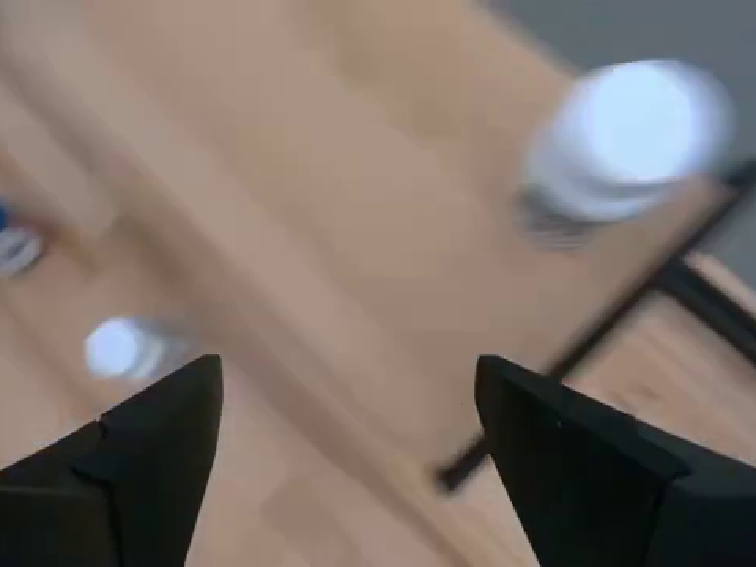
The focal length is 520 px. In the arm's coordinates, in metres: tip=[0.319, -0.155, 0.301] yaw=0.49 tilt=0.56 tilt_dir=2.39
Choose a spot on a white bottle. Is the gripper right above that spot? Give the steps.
White bottle: at (633, 136)
Spot straight below the gripper: (388, 374)
Error right in the image ≈ 0.086 m
Error up in the image ≈ 0.076 m
Image right, in the arm's axes = (cos(yaw), sin(yaw)) = (cos(0.49), sin(0.49)) = (0.882, 0.471)
Image up, in the arm's axes = (-sin(yaw), cos(yaw)) = (-0.471, 0.882)
Move = error right × image right + error up × image up = 0.086 × (0.882, 0.471) + 0.076 × (-0.471, 0.882) = (0.040, 0.108) m
Goal = tip + move = (0.319, -0.155) + (0.040, 0.108) = (0.359, -0.047) m
Distance to move = √(0.040² + 0.108²) = 0.115 m
Lined up (within 0.02 m)? 0.115 ≥ 0.02, so no
